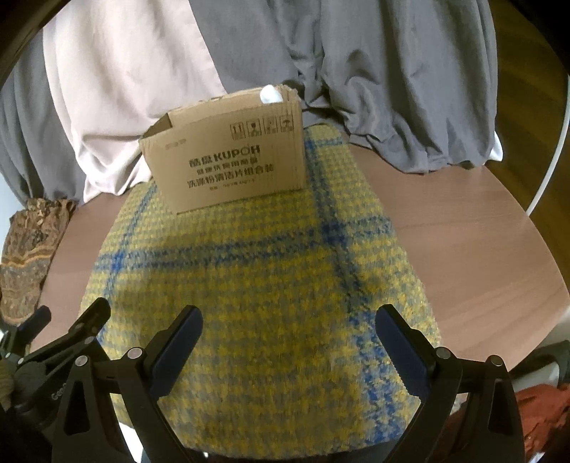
Determine whether point (x=390, y=99) is positioned at a distance of less than 9.7 inches from the camera.
no
Determine whether point (x=439, y=124) is positioned at a distance of less than 8.6 inches from the camera.
no
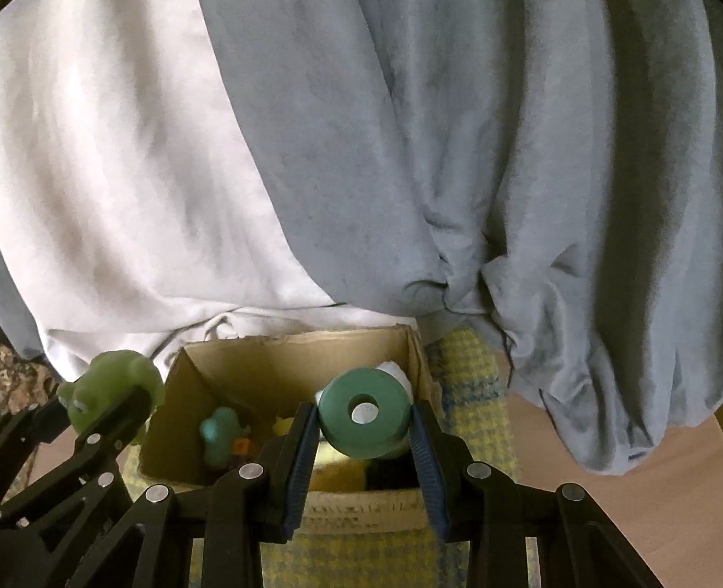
Determine whether point (x=164, y=320) is positioned at a distance of less than 10 inches from the camera.
no
Determine whether point (x=146, y=117) is positioned at a distance of less than 4 inches from the camera.
no
